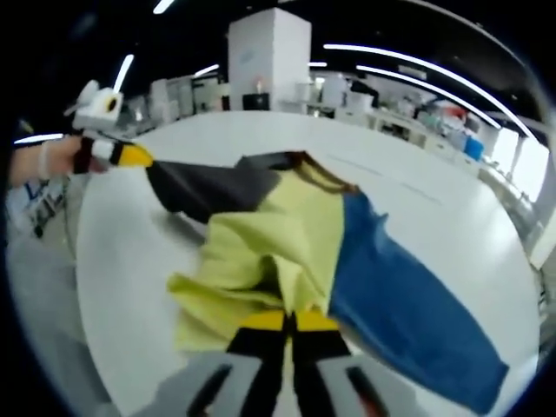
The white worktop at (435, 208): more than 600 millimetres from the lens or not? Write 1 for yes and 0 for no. 0
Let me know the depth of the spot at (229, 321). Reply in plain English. Roughly 116 millimetres from the viewpoint.
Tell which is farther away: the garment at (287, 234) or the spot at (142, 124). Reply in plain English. The spot at (142, 124).
